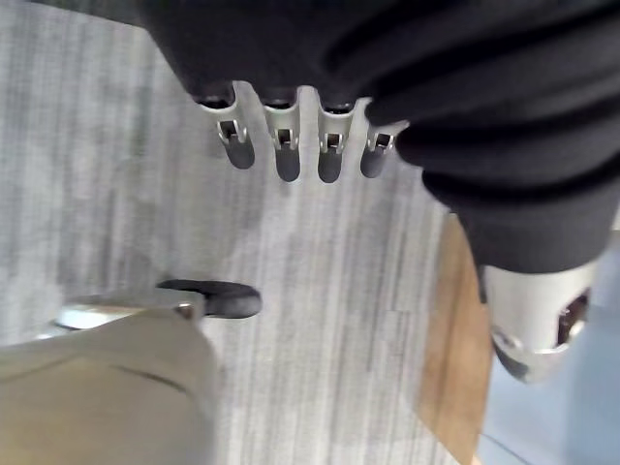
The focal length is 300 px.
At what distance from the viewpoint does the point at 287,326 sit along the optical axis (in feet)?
2.086

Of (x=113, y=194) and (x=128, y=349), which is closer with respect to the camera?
(x=128, y=349)

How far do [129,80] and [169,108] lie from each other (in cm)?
7.9

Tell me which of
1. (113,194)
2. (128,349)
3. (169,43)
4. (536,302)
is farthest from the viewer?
(113,194)

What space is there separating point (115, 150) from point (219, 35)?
1.990 ft

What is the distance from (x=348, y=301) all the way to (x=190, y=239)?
13.72 inches

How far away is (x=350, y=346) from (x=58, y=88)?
2.413ft

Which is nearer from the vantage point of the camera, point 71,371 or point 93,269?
point 71,371

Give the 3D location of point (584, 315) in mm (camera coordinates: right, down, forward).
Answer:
(98, 24, 111)

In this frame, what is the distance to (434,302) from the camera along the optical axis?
27.99 inches

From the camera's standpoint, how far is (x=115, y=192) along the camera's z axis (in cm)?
55.4

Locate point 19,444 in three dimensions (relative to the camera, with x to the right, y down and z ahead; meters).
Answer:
(-0.124, 0.081, 0.124)

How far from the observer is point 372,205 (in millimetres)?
647

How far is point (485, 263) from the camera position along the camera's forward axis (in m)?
0.104

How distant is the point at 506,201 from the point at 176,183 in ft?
1.945

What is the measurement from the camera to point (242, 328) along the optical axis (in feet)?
2.007

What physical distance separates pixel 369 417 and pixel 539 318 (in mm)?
671

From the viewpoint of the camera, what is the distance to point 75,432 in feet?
0.464

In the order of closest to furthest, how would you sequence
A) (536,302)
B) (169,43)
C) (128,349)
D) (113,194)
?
(169,43), (536,302), (128,349), (113,194)

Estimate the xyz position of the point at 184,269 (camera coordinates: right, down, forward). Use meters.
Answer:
(-0.254, 0.038, 0.583)

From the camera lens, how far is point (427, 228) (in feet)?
2.242

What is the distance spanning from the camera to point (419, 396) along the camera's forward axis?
28.92 inches

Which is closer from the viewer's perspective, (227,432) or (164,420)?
(164,420)
